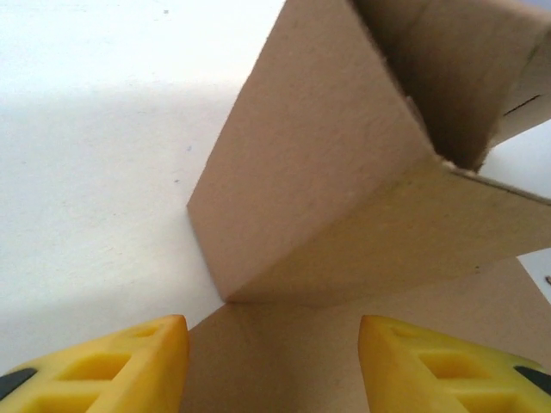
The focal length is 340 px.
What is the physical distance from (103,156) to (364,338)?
117 mm

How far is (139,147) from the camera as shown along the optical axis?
5.62 inches

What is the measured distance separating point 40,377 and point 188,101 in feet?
0.44

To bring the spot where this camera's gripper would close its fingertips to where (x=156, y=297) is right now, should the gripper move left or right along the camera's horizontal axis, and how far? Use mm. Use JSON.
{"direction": "left", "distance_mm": 42}

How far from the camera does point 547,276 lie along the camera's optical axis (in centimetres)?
19.9

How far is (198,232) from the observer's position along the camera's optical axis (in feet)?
0.42

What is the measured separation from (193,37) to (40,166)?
0.11 metres

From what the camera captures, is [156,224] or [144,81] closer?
[156,224]

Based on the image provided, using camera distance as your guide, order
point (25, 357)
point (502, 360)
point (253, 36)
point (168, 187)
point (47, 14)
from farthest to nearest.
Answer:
1. point (253, 36)
2. point (47, 14)
3. point (168, 187)
4. point (25, 357)
5. point (502, 360)

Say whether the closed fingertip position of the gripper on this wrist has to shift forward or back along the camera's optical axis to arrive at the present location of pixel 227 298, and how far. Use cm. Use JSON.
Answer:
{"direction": "forward", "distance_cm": 2.5}

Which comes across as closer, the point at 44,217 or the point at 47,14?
the point at 44,217

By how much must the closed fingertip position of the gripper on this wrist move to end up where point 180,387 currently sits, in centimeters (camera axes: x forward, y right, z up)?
(-0.6, -2.6, -1.3)

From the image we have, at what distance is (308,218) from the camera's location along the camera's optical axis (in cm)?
6.9

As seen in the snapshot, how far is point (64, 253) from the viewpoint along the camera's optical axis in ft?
0.37

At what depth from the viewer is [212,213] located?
0.11 metres

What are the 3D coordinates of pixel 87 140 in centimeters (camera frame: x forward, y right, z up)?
(13.6, -7.5, 2.7)

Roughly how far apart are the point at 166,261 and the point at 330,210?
0.08m

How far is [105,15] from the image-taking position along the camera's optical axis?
17.4 centimetres

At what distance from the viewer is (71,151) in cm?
13.1

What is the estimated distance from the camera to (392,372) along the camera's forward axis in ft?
0.23

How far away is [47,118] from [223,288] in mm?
99

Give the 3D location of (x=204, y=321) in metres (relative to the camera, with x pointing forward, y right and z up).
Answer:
(0.117, -0.024, -0.040)

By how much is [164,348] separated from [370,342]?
0.05 meters

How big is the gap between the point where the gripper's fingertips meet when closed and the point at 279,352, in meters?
0.03

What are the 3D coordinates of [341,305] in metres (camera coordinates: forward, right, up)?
(0.138, 0.028, -0.041)

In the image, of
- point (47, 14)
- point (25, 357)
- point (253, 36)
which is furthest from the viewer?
point (253, 36)

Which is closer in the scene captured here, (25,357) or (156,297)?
(25,357)
